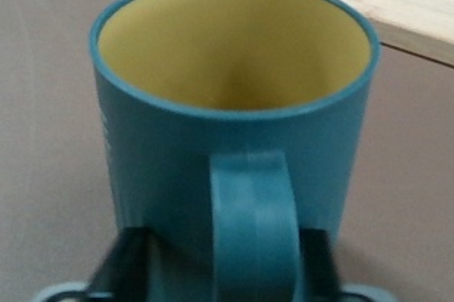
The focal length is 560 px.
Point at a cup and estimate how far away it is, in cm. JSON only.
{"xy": [232, 78], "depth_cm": 20.3}
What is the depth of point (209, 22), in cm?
19.5
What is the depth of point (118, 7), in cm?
17.4
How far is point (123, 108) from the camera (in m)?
0.139
